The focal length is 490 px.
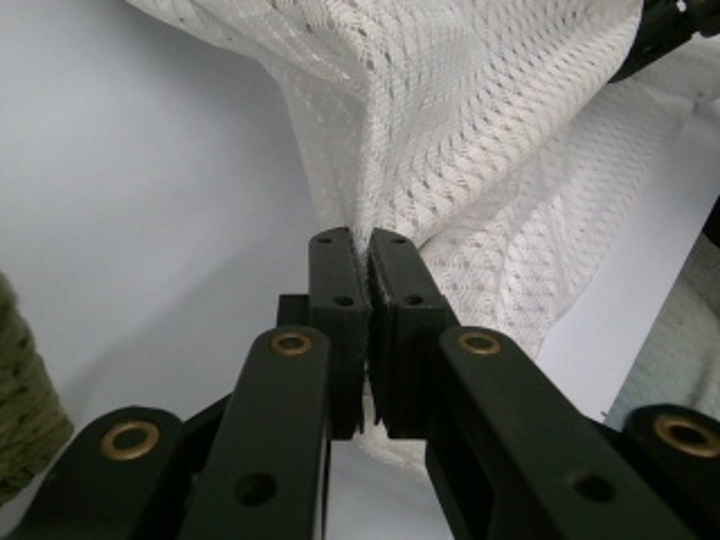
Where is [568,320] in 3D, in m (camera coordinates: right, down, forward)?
(0.085, 0.021, 0.207)

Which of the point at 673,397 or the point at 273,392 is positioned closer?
the point at 273,392

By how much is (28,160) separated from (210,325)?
0.246 ft

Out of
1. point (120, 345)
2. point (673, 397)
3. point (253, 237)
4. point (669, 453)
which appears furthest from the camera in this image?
point (673, 397)

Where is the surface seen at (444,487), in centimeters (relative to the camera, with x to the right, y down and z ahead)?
(1.3, 3.3, 7.5)

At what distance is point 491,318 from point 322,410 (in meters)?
0.136

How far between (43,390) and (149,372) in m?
0.065

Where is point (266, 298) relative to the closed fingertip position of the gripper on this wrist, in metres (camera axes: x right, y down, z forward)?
(-0.032, 0.007, 0.044)

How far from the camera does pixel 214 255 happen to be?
0.506 feet

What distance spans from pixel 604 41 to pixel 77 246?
9.22 inches

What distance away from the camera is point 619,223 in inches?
9.70

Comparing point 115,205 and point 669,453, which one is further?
point 115,205

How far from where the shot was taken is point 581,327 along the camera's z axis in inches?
8.25

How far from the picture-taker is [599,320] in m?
0.216

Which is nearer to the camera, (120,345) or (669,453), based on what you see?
(669,453)

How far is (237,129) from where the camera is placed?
176mm

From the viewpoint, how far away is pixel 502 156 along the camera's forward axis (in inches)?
7.21

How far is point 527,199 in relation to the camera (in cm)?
22.0

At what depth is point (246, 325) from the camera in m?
0.150

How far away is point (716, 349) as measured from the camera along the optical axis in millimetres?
313

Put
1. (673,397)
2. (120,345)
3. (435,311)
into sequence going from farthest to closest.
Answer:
(673,397), (120,345), (435,311)

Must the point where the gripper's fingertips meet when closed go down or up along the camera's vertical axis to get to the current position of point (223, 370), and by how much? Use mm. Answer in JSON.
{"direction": "down", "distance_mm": 28}

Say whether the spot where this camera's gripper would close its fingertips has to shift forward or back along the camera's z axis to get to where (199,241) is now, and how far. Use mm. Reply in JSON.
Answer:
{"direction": "forward", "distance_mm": 42}

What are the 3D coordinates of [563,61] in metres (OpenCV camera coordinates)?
(0.087, -0.090, 0.216)

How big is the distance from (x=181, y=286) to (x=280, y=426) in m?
0.101

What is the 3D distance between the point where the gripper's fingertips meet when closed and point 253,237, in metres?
0.064
